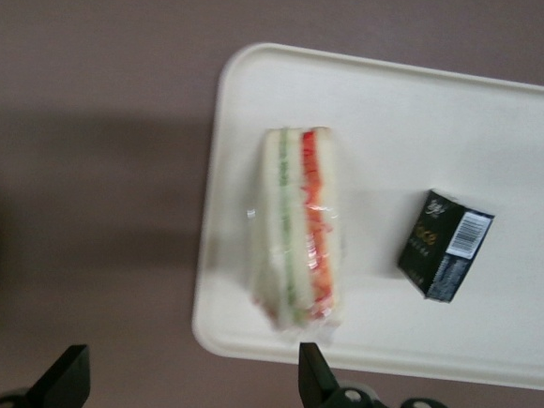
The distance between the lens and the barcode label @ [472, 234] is 0.26 metres.
